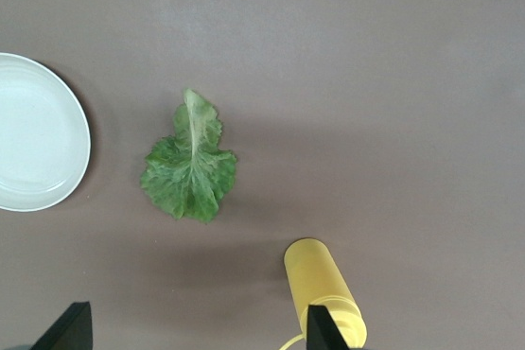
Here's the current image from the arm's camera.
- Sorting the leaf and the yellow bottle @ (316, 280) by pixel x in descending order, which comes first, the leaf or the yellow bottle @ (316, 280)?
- The yellow bottle.
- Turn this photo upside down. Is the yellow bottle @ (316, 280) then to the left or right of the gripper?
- Left.
